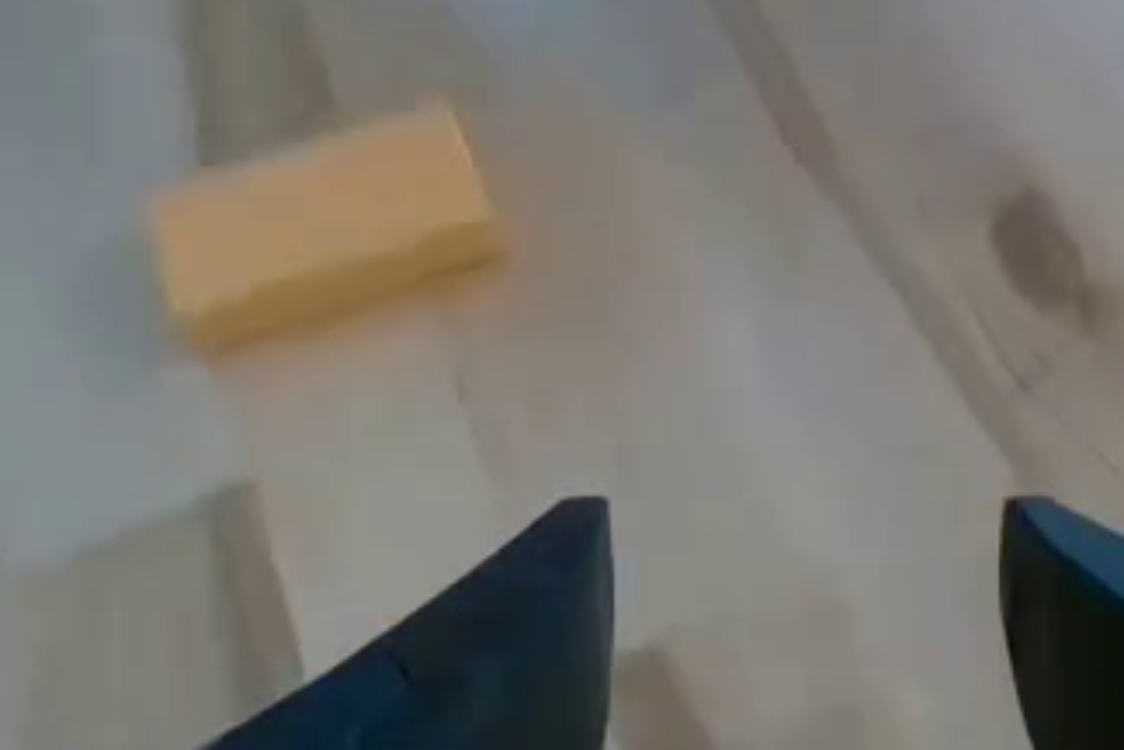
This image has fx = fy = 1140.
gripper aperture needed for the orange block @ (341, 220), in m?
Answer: Approximately 0.033 m.
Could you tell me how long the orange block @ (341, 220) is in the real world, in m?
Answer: Approximately 0.060 m.
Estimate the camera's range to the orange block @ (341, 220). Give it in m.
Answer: Approximately 0.212 m.
